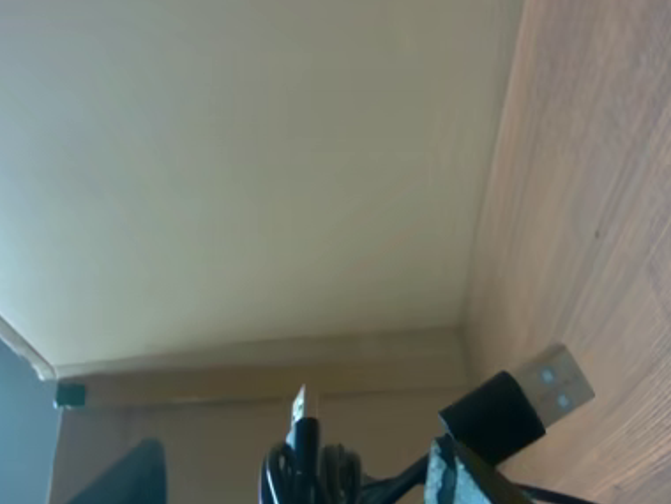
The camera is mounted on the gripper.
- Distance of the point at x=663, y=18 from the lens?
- approximately 31 cm
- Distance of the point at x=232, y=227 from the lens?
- approximately 75 cm
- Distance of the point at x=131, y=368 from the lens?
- approximately 104 cm
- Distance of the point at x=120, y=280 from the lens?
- approximately 83 cm
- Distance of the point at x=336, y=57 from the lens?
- approximately 56 cm
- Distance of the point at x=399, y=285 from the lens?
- approximately 89 cm
